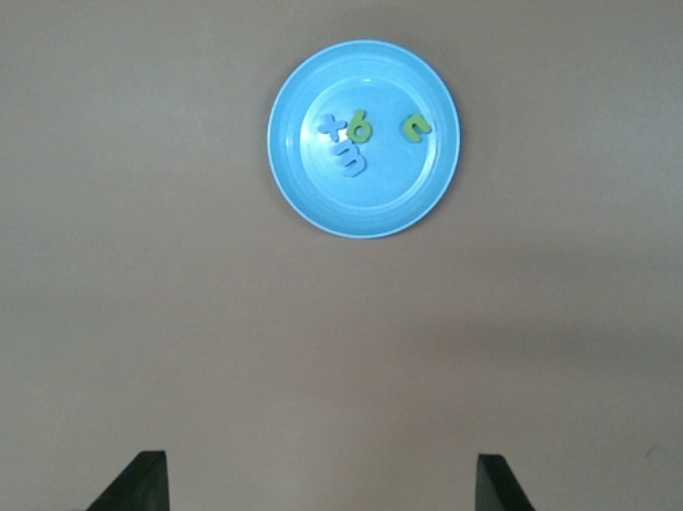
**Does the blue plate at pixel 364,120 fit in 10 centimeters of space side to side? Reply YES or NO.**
NO

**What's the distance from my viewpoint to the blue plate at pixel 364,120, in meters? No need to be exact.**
The blue plate at pixel 364,120 sits about 0.55 meters away.

